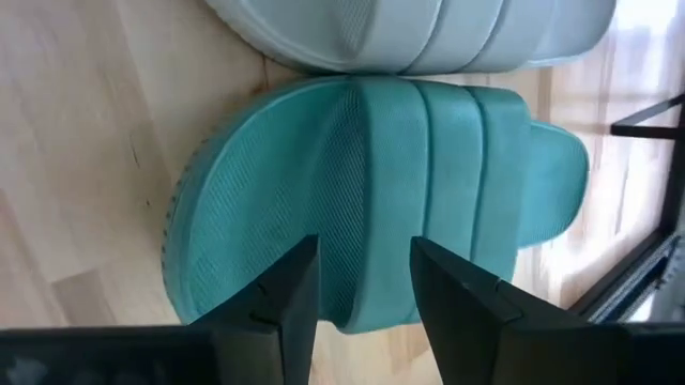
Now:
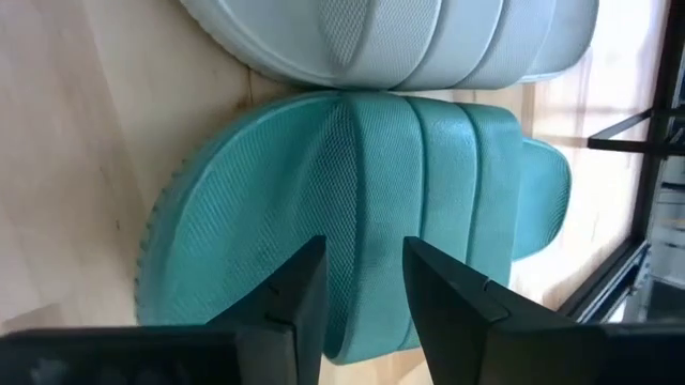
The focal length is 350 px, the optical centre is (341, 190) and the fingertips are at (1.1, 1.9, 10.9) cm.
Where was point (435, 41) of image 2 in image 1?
[439, 25]
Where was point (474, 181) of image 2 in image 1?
[480, 162]
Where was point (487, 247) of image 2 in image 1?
[493, 230]
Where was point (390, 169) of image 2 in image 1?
[397, 150]
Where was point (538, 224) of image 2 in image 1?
[553, 210]
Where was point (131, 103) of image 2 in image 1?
[158, 89]
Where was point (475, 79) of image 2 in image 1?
[481, 63]
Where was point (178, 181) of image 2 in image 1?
[198, 159]
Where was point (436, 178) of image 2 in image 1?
[441, 159]
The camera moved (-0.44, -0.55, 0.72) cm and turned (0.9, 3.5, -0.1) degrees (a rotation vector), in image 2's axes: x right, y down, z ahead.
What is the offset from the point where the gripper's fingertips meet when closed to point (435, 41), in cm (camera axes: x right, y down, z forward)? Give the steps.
Match in image 1: (439, 25)
Lens distortion: small
With the camera's turn undone = (439, 25) rotated by (-0.9, -3.5, 0.1) degrees = (416, 34)
Disparity in x = 416 - 435 = -19 px
Pixels from centre = 416 - 341 = 75 px
Depth = (focal length * move right - pixels from centre * move ahead) / disparity = (350 * (-0.44) - 75 * 0.72) / (-19) = (-154 - 54) / (-19) = -208 / (-19) = 10.9 cm
Right of the camera = (x - centre x) * depth / focal length = (435 - 341) * 10.9 / 350 = 2.9 cm
Down from the camera = (y - centre y) * depth / focal length = (41 - 190) * 10.9 / 350 = -4.6 cm
Offset = (right, down, depth) - fingertips = (2.9, -4.6, 10.9) - (1.1, 1.9, 10.9) = (1.8, -6.5, 0.0) cm
Between the fingers? no
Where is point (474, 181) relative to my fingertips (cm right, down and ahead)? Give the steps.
Match in image 1: (480, 162)
Lens distortion: small
With the camera's turn undone = (480, 162) rotated by (-0.9, -3.5, 0.1) degrees = (456, 168)
Disparity in x = 456 - 474 = -18 px
Pixels from centre = 456 - 341 = 115 px
Depth = (focal length * move right - pixels from centre * move ahead) / disparity = (350 * (-0.44) - 115 * 0.72) / (-18) = (-154 - 82.8) / (-18) = -236.8 / (-18) = 13.2 cm
Right of the camera = (x - centre x) * depth / focal length = (474 - 341) * 13.2 / 350 = 5.0 cm
Down from the camera = (y - centre y) * depth / focal length = (181 - 190) * 13.2 / 350 = -0.3 cm
Offset = (right, down, depth) - fingertips = (5.0, -0.3, 13.2) - (1.1, 1.9, 10.9) = (3.9, -2.2, 2.3) cm
Between the fingers? no
